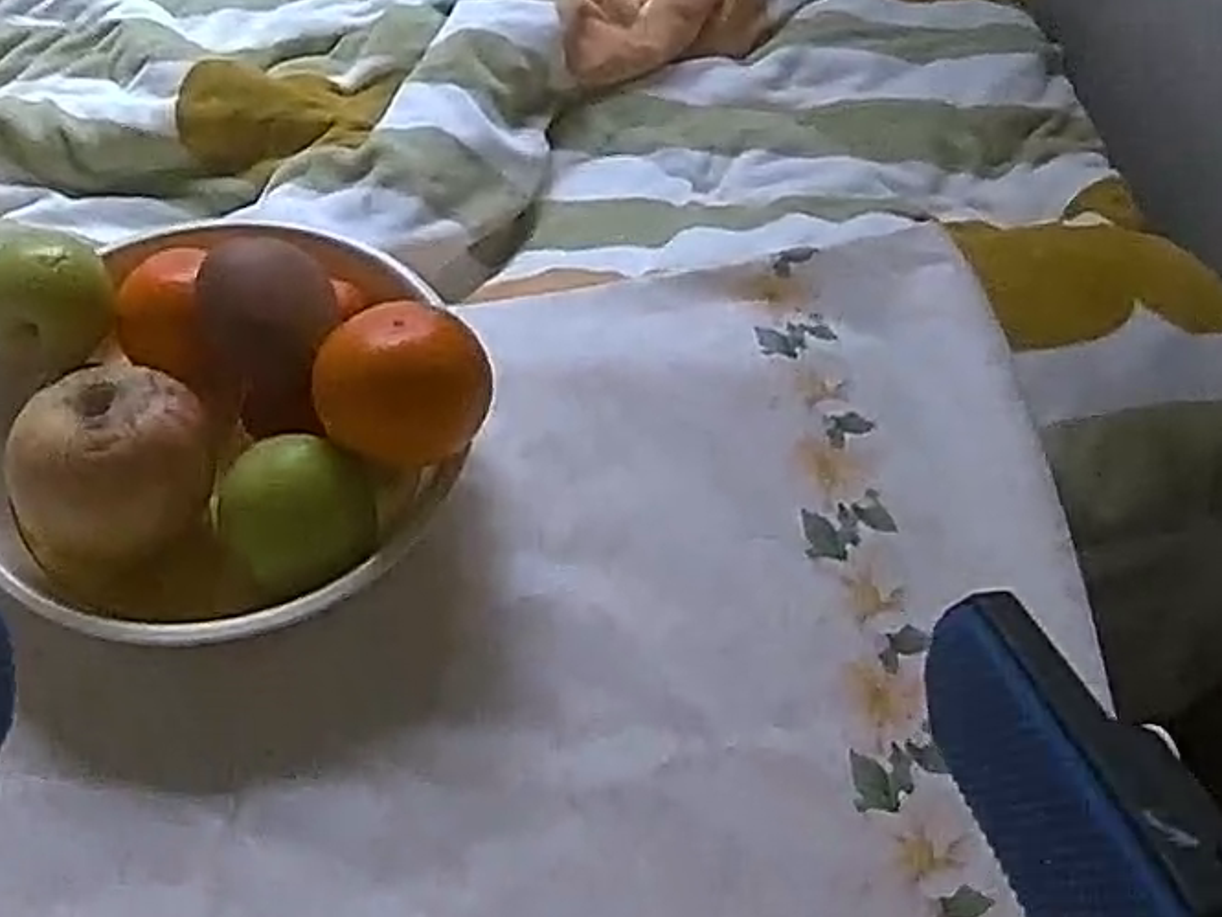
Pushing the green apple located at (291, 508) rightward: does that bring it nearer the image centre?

yes

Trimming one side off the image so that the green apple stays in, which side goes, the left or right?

right

